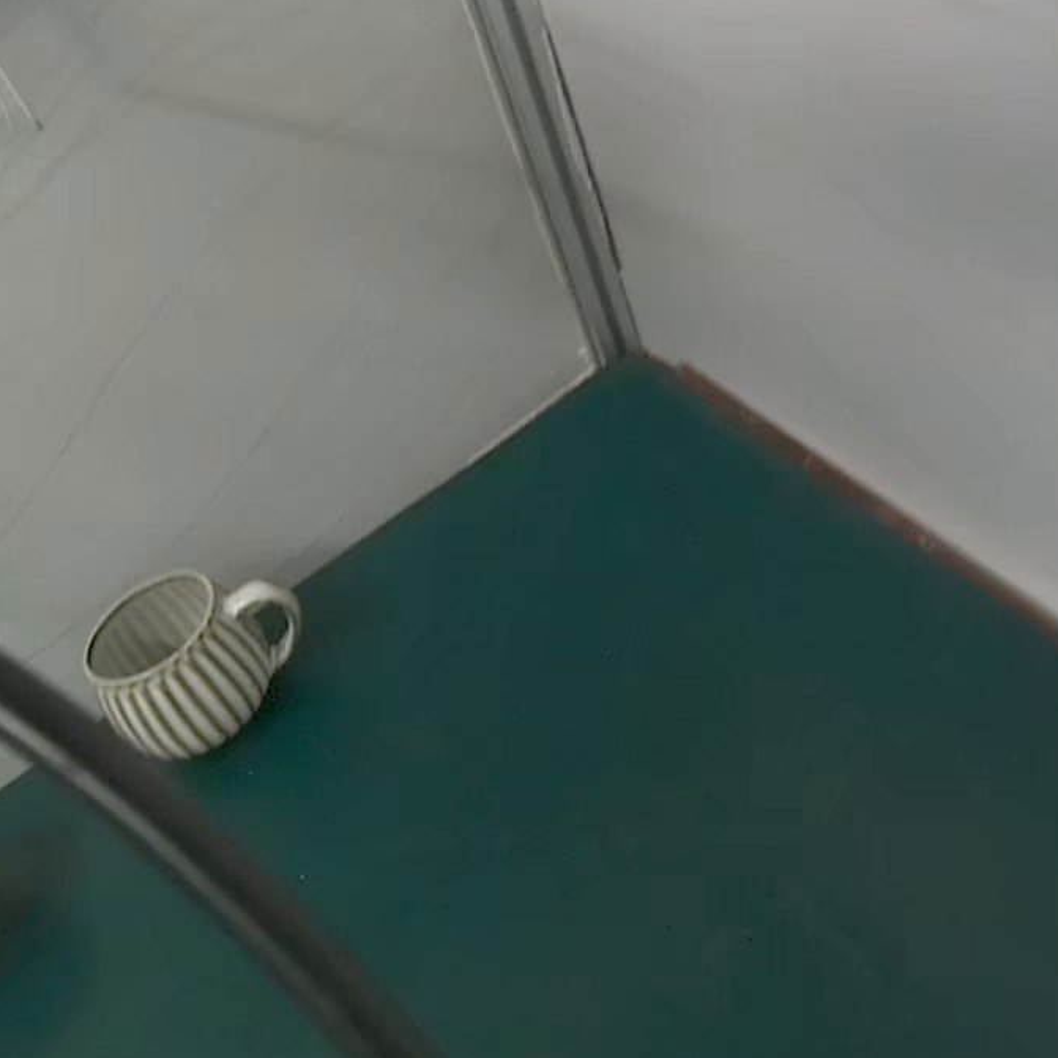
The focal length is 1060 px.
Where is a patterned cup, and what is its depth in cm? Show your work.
Location: (178, 661)
Edge pixels: (112, 609), (262, 698)
Size in pixels = sqrt((262 - 112)^2 + (698 - 609)^2) = 174 px
Physical size ≈ 11.4 cm
Depth = focal length * physical size / size in pixels = 1060 * 11.4 / 174 = 69.4 cm
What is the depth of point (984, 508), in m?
0.543
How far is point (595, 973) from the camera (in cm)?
48.6
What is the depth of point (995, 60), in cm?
38.8
